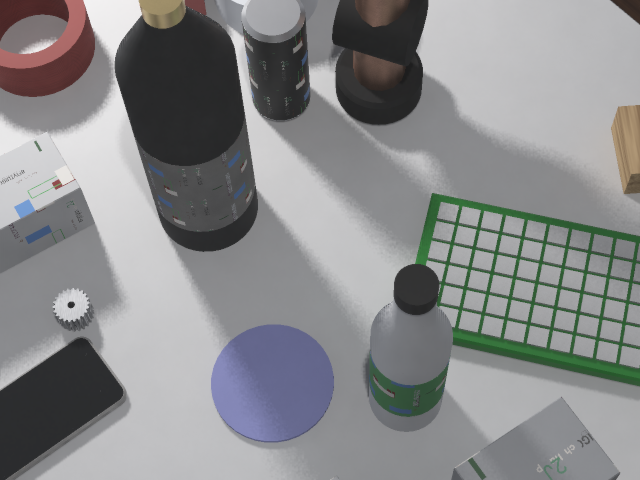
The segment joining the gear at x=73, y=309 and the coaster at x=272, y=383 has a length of 18 cm.
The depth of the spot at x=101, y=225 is 116 cm.
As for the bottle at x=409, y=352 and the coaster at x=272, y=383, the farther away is the coaster.
